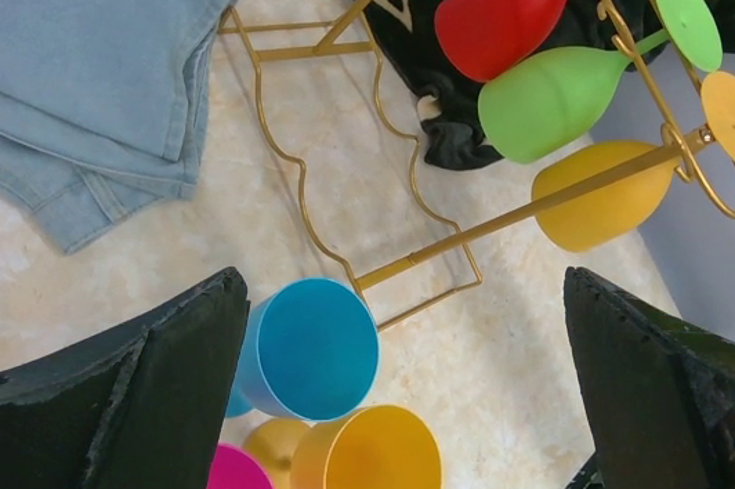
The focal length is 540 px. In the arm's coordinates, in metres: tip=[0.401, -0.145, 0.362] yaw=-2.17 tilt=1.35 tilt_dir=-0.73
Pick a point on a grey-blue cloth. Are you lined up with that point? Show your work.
Grey-blue cloth: at (86, 11)
Going straight down, the gripper lands at: (179, 399)
Offset right in the picture ≈ -0.135 m
Offset up in the picture ≈ 0.288 m
Picture right, in the arm's axes = (cos(yaw), sin(yaw)) = (cos(-2.17), sin(-2.17)) = (-0.564, -0.826)
Picture up, in the arm's axes = (-sin(yaw), cos(yaw)) = (0.826, -0.564)
Move = offset right × picture right + offset up × picture up = -0.135 × (-0.564, -0.826) + 0.288 × (0.826, -0.564) = (0.314, -0.051) m
Goal = tip + move = (0.401, -0.145) + (0.314, -0.051) = (0.715, -0.196) m
Distance to move = √(0.314² + (-0.051)²) = 0.318 m
Lined up (within 0.02 m)? 0.318 ≥ 0.02, so no
